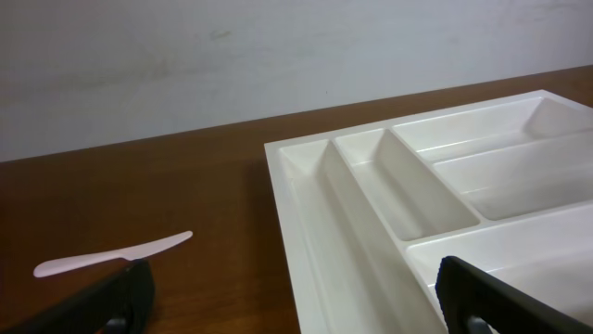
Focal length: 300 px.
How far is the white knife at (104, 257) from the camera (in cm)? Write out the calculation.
Actual span: about 16.9 cm
Opposite edges: (34, 272), (185, 240)
Span in the image = sqrt((185 - 34)^2 + (272 - 240)^2) = 154 px
Distance = focal length * actual span / span in the image = 300 * 16.9 / 154 = 32.9 cm
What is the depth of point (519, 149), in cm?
34.8
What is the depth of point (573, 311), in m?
0.234
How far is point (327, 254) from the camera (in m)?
0.313
